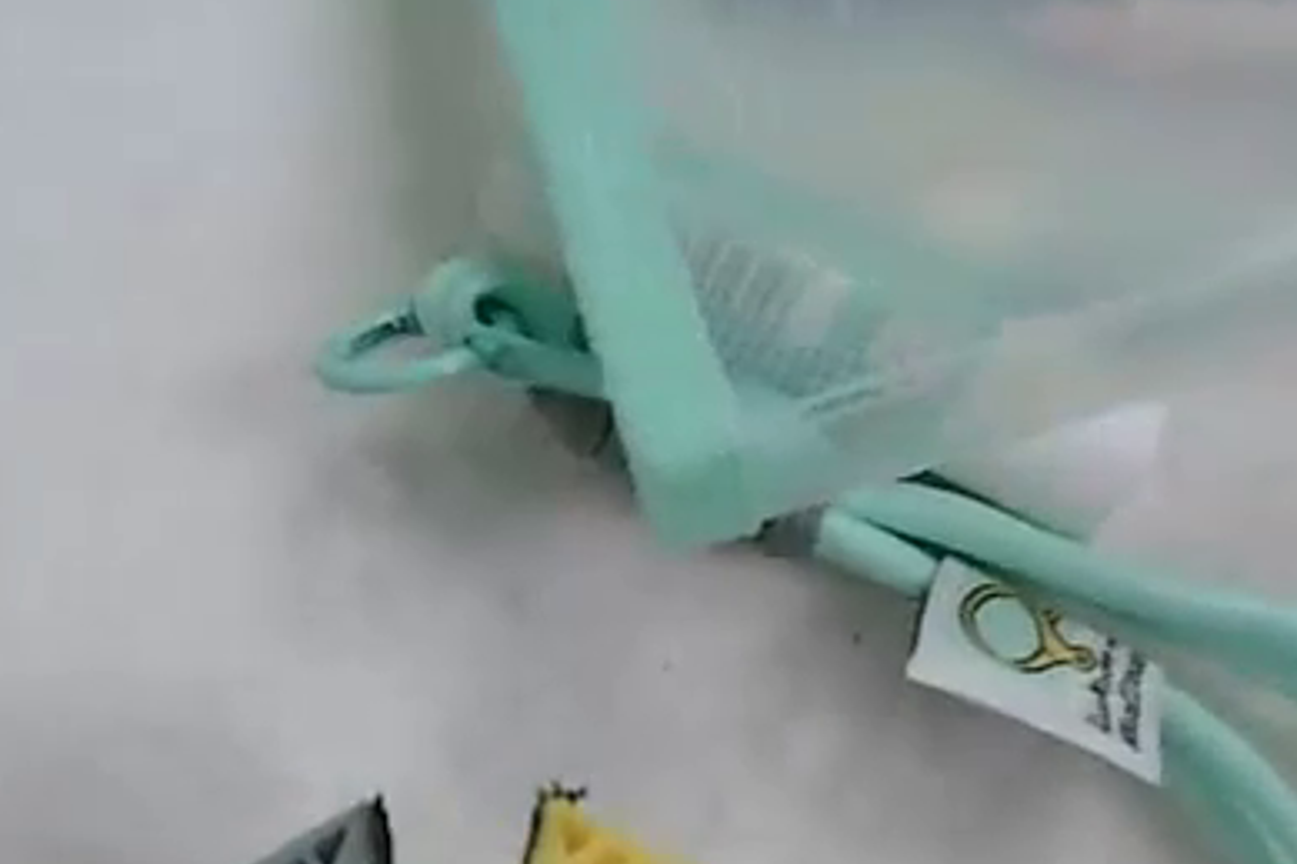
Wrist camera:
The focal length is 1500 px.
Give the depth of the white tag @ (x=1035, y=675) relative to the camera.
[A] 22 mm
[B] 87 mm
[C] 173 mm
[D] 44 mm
[C]
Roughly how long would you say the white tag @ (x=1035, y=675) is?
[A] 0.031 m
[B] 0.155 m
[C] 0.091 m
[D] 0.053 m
[A]
